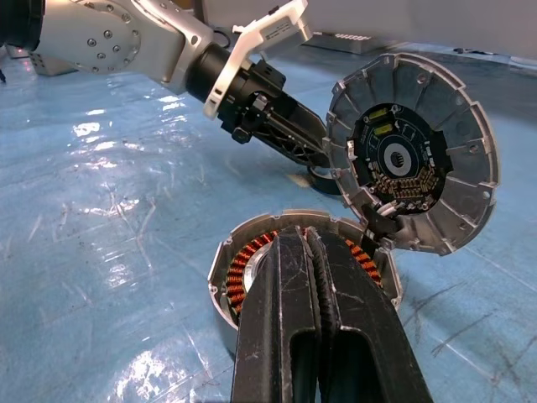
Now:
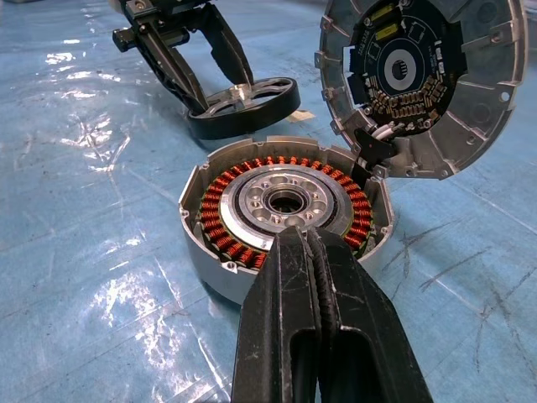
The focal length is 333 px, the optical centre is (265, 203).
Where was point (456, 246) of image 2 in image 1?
[464, 309]
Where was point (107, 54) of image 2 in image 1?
[131, 124]
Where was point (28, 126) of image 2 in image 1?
[64, 197]
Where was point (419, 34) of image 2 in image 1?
[410, 134]
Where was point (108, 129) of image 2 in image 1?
[135, 198]
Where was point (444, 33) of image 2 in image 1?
[431, 135]
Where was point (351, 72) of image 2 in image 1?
[355, 156]
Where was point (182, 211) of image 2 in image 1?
[211, 287]
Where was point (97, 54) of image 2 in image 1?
[122, 123]
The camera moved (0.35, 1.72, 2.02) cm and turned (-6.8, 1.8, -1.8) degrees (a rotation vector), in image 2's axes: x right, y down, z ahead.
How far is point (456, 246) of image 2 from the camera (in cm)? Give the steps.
Match in image 1: (464, 309)
Lens distortion: small
Without the rotation = (464, 309) rotated by (6.8, -1.8, 1.8) degrees = (442, 271)
Disparity in y = 271 - 246 = 25 px
Pixels from centre = 271 - 203 = 68 px
Depth = (focal length × move down - pixels from centre × move ahead) / disparity = (333 × 1.72 - 68 × 2.02) / 25 = (572.76 - 137.36) / 25 = 435.4 / 25 = 17.4 cm
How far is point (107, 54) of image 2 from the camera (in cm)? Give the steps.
Match in image 1: (131, 124)
Lens distortion: small
Without the rotation = (131, 124) rotated by (6.8, -1.8, 1.8) degrees = (117, 75)
Disparity in y = 75 - 54 = 21 px
Pixels from centre = 75 - 203 = -128 px
Depth = (focal length × move down - pixels from centre × move ahead) / disparity = (333 × 1.72 - (-128) × 2.02) / 21 = (572.76 - (-258.56)) / 21 = 831.32 / 21 = 39.6 cm
